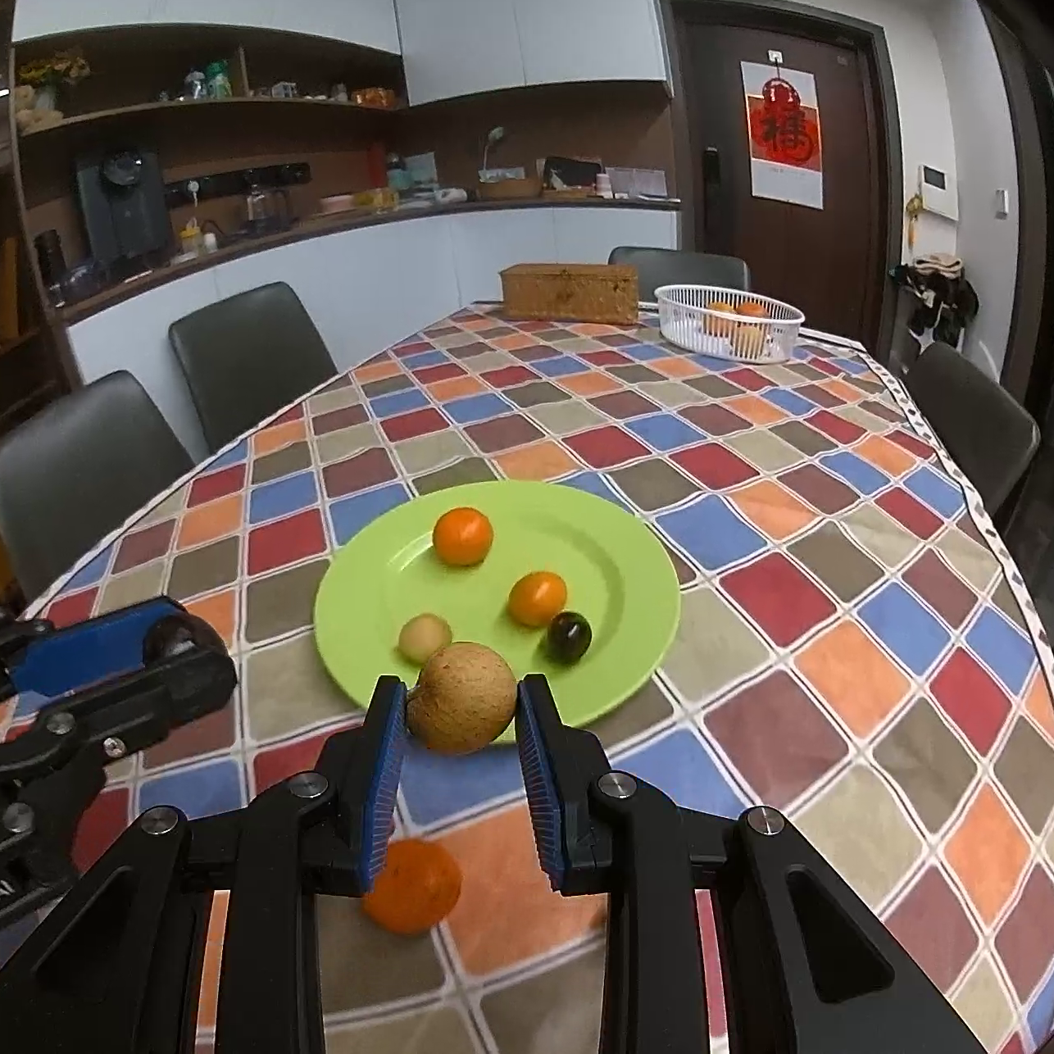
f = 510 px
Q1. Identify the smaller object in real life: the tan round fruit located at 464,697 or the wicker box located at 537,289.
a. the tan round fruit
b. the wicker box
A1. a.

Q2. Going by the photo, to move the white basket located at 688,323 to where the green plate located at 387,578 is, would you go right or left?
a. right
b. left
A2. b.

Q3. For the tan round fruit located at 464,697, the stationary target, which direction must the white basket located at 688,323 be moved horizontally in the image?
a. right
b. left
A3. b.

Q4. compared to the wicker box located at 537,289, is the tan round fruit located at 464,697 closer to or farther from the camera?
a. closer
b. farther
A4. a.

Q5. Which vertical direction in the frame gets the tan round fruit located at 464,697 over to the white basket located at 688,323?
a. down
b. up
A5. b.

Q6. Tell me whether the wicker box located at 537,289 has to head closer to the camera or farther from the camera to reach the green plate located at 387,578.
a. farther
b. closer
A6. b.

